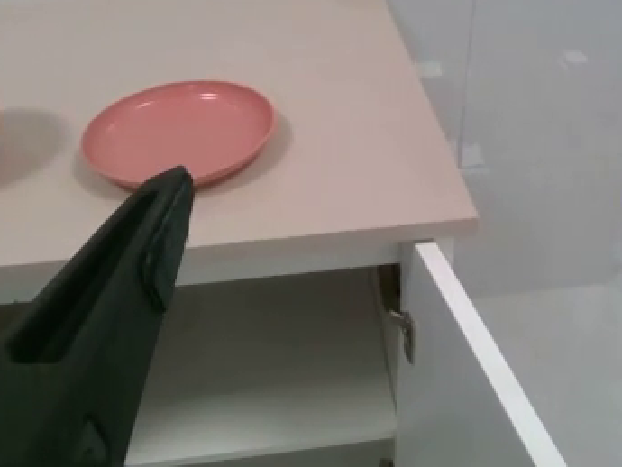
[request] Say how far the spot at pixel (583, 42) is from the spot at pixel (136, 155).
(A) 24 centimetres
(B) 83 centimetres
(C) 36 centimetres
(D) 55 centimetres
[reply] (B)
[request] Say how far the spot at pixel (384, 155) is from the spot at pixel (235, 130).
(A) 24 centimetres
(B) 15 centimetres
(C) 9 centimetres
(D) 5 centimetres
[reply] (B)
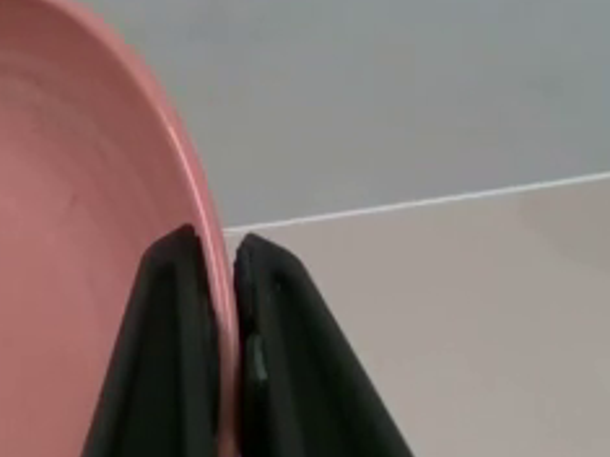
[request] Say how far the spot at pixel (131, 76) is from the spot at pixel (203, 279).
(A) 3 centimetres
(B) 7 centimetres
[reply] (A)
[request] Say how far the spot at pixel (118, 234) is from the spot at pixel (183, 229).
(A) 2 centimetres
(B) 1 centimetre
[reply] (A)
